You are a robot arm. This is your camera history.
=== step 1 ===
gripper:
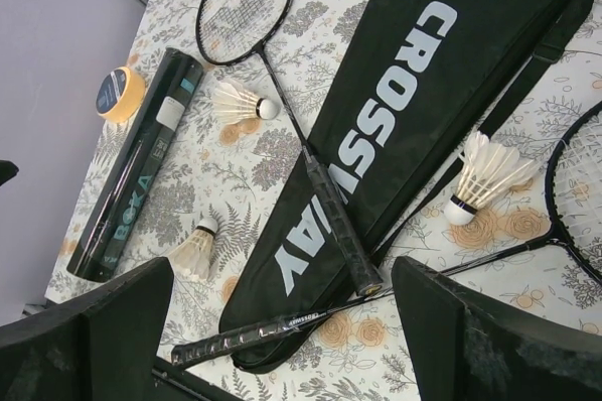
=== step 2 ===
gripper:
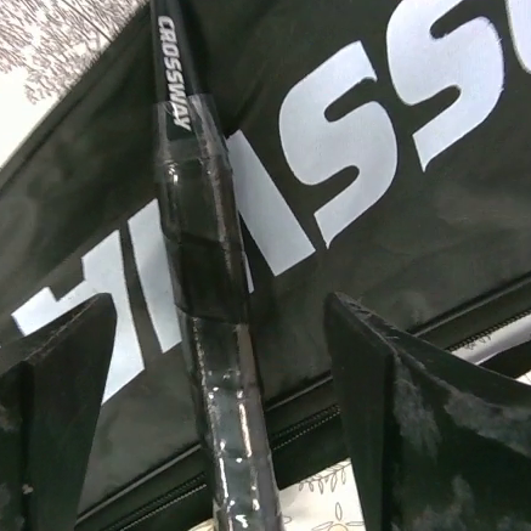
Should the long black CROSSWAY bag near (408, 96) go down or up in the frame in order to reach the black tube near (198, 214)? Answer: down
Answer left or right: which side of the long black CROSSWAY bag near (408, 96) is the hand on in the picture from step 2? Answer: left
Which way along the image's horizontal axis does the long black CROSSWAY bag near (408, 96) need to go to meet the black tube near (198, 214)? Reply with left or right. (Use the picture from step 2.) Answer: left
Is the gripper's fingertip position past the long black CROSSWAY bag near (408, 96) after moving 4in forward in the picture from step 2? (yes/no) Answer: Yes
